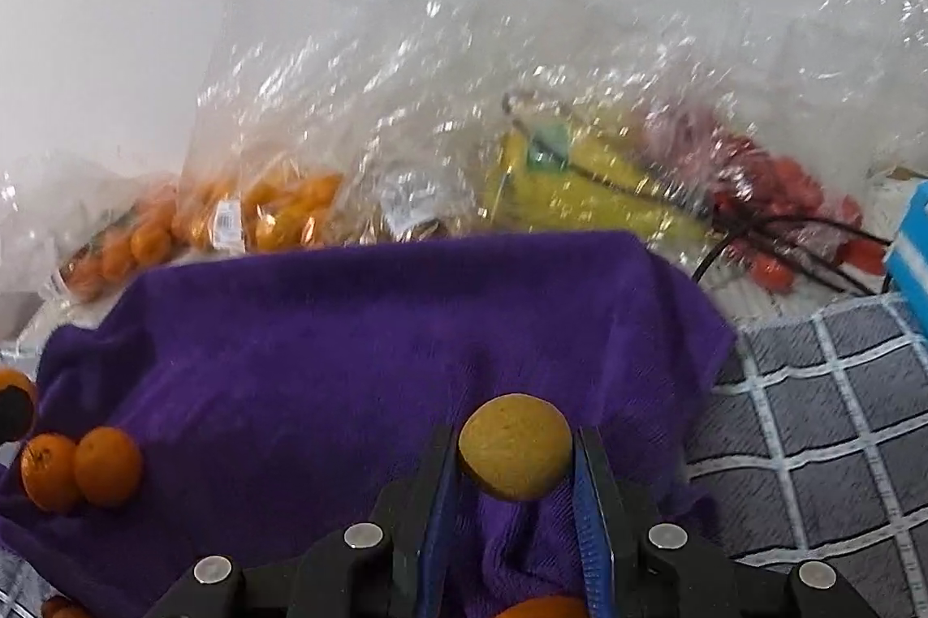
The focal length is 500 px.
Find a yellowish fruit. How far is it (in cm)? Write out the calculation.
Position in the image: (515, 446)
Opposite edges: (478, 408), (556, 485)
Size in pixels = sqrt((556 - 478)^2 + (485 - 408)^2) = 110 px
Actual size: about 2.6 cm
Depth = focal length * actual size / size in pixels = 500 * 2.6 / 110 = 11.8 cm
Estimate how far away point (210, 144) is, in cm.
32.0
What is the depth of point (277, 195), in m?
0.318
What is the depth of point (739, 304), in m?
0.230
